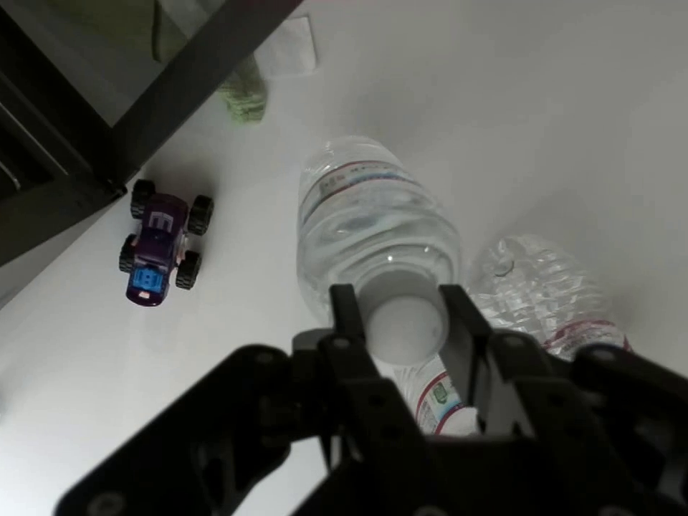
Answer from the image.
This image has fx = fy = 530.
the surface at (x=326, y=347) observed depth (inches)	5
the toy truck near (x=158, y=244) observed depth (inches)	14
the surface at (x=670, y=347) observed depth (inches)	17
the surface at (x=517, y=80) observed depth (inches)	15
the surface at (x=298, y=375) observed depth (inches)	5
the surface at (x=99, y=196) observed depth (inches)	13
